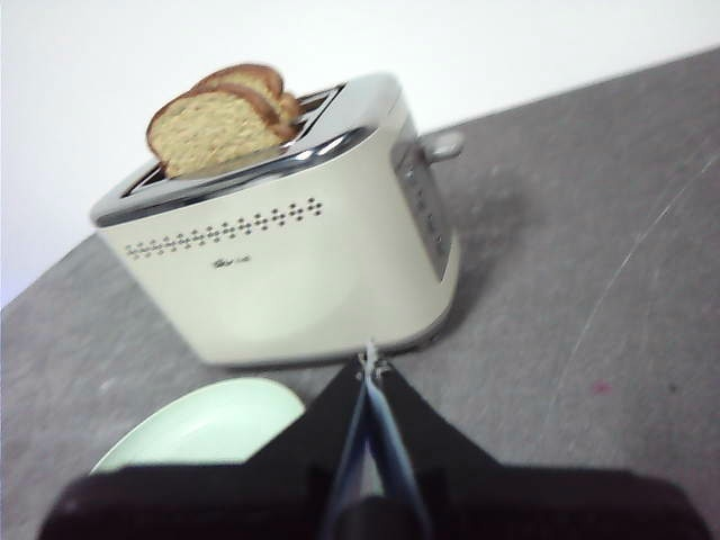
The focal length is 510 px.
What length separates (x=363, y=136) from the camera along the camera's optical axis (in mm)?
307

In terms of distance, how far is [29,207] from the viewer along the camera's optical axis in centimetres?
107.4

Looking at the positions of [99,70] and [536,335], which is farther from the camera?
[99,70]

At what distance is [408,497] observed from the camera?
80mm

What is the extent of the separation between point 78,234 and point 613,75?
1.049 meters

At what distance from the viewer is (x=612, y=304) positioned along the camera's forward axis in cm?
35.8

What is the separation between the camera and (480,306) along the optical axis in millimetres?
409

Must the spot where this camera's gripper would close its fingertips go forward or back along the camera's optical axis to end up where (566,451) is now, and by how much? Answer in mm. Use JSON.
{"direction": "forward", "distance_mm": 152}

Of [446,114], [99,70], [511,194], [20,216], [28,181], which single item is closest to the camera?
[511,194]

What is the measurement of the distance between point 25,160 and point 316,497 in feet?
3.839

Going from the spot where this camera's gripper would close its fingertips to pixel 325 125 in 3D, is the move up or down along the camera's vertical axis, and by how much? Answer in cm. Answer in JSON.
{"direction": "up", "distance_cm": 11.7}

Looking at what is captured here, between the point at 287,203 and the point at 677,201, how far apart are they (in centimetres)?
32.0

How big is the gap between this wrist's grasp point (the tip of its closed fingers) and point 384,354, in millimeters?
273

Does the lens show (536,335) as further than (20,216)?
No

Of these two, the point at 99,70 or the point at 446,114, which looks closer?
the point at 446,114

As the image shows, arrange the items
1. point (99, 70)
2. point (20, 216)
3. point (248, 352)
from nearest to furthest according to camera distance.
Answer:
point (248, 352) < point (99, 70) < point (20, 216)

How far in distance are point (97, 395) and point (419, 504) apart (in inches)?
21.52

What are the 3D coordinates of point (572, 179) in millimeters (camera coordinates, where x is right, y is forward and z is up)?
(202, 507, 89)

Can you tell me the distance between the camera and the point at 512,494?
2.15 inches

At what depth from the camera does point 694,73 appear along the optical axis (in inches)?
23.01

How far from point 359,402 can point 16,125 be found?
3.635ft

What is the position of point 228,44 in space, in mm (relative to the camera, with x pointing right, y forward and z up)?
(-211, 770, 338)

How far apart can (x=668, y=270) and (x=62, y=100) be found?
962mm

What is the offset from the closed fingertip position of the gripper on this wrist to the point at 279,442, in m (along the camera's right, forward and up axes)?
(-0.015, -0.048, -0.003)

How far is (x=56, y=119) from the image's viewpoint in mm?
918

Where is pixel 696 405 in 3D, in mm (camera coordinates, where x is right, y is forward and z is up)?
(179, 278, -75)

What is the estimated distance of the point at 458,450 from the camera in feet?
0.276
